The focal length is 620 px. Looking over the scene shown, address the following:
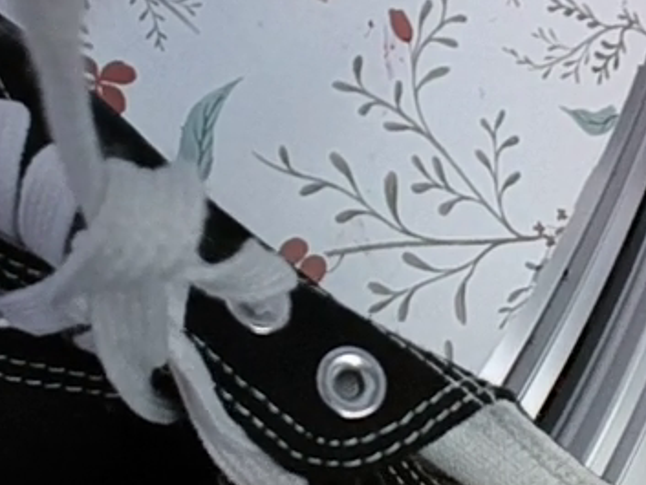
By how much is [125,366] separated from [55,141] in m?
0.032

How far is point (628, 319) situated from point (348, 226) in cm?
10.3

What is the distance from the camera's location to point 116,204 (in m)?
0.077

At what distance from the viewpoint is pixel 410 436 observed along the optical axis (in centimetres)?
8.2

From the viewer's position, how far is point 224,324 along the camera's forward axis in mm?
80

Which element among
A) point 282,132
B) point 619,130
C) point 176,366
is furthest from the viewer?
point 619,130

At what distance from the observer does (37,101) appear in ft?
0.293

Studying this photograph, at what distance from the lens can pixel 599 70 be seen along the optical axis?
20.0 cm

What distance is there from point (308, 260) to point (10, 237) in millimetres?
80

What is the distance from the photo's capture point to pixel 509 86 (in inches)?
7.13

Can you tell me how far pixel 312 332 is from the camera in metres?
0.082

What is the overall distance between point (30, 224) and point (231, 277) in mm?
28

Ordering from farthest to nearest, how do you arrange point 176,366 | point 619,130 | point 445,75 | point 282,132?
1. point 619,130
2. point 445,75
3. point 282,132
4. point 176,366

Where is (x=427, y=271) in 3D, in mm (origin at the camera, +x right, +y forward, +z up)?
(27, 159, -8)

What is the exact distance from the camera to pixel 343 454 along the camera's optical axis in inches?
3.15

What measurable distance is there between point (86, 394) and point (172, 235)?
0.109ft

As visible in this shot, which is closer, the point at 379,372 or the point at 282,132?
the point at 379,372

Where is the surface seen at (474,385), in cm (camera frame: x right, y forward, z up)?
(2.2, 8.7, -2.1)

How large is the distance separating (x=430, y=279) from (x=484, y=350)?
0.025 m

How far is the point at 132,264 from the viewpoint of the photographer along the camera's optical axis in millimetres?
77

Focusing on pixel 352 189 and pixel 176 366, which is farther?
pixel 352 189

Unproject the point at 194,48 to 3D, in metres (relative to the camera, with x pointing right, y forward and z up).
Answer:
(-0.031, 0.145, 0.047)

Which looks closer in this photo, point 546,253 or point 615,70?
point 546,253
